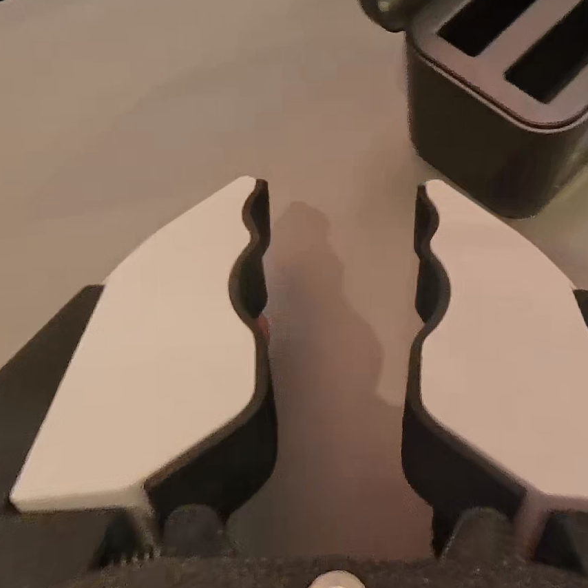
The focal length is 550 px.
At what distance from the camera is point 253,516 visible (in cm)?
14.8

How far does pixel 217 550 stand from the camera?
6.1cm

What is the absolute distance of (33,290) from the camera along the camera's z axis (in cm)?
18.1

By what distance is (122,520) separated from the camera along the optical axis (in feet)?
0.219

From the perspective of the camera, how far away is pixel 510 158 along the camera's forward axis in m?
0.123

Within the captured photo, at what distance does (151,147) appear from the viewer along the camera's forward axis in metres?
0.188

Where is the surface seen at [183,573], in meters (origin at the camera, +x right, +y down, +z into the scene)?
(-0.010, 0.025, 0.056)

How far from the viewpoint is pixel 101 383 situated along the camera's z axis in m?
0.079

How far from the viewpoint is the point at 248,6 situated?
19.8cm

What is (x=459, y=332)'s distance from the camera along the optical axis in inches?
3.26

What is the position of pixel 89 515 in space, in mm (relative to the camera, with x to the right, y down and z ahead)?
(-21, 23, 66)
